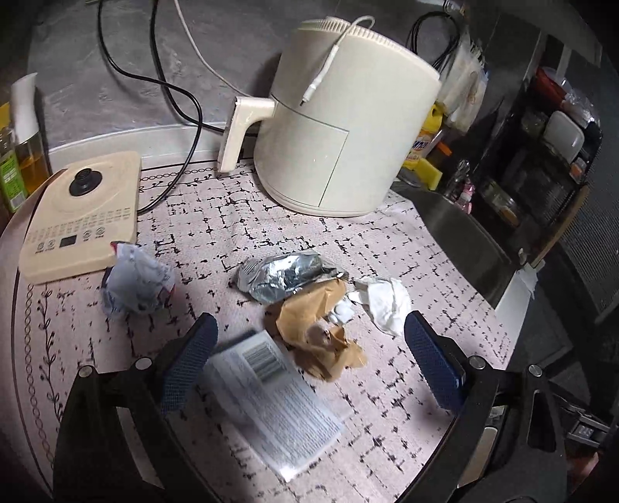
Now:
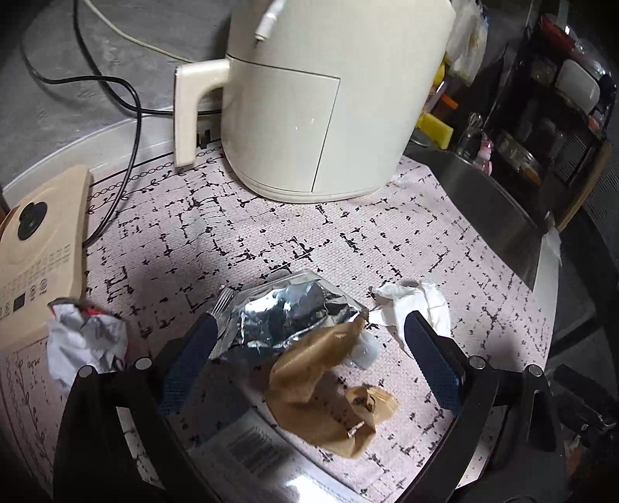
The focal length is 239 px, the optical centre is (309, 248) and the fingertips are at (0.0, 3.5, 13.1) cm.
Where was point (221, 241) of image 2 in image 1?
[250, 229]
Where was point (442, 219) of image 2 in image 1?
[416, 242]
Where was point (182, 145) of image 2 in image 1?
[228, 158]
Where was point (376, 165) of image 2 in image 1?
[368, 195]
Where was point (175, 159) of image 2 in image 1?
[219, 167]
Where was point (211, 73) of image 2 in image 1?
[261, 108]
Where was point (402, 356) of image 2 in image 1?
[371, 327]
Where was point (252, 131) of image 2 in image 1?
[282, 157]
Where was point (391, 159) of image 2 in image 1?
[380, 192]
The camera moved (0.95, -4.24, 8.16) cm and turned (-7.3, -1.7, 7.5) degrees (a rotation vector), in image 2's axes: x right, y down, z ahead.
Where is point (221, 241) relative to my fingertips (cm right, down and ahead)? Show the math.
Match in image 1: (250, 229)
Lens distortion: small
Without the rotation = (250, 229) rotated by (7.3, 1.7, -7.5) degrees = (253, 206)
Parallax in y = 206 - 241 = -35 px
Pixels from centre = 206 - 248 = -42 px
Depth = (focal length * move down - pixels from centre * move ahead) / parallax = (239 * (-4.24) - (-42) * 8.16) / (-35) = (-1013.36 - (-342.72)) / (-35) = -670.64 / (-35) = 19.2 cm
Right of the camera ≈ -7.4 cm
Down from the camera ≈ -0.6 cm
From the fingertips = (right, down, depth) - fingertips = (-7.4, -0.6, 19.2) - (0.0, 3.5, 13.1) = (-7.4, -4.1, 6.1) cm
Would the fingertips close on that exact spot? no
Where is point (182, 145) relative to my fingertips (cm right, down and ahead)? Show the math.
Match in image 1: (228, 158)
Lens distortion: too large to triangulate
Estimated depth ≈ 20.3 cm
Right of the camera ≈ -13.0 cm
Down from the camera ≈ -10.5 cm
From the fingertips = (right, down, depth) - fingertips = (-13.0, -10.5, 20.3) - (0.0, 3.5, 13.1) = (-13.0, -14.0, 7.2) cm
Would the fingertips close on that exact spot? no
